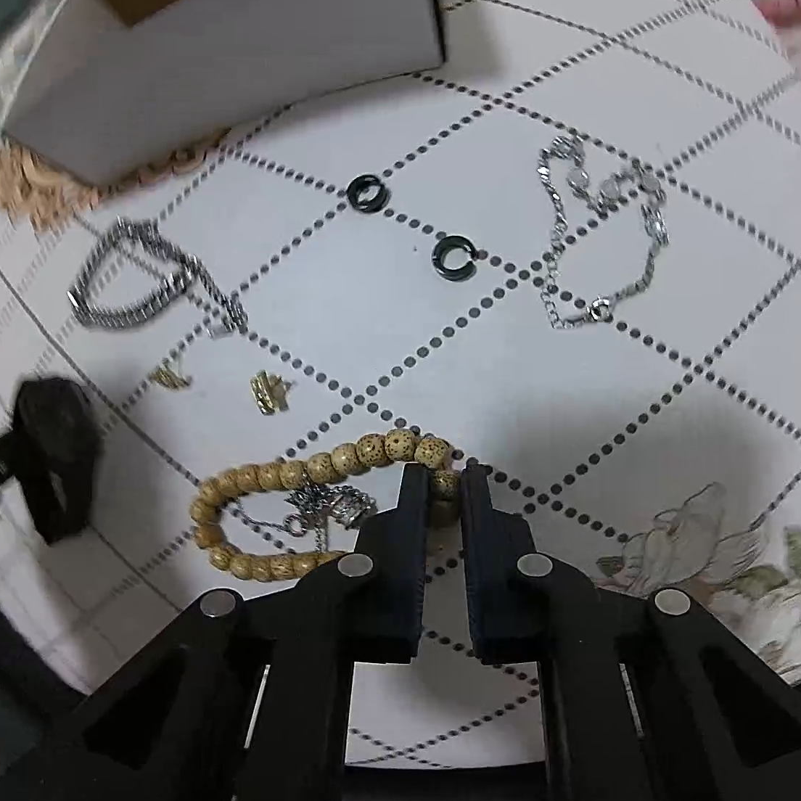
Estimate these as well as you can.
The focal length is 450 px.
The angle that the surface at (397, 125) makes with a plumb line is 90°.
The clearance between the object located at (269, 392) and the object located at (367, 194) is 6 cm.
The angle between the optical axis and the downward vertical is 12°.
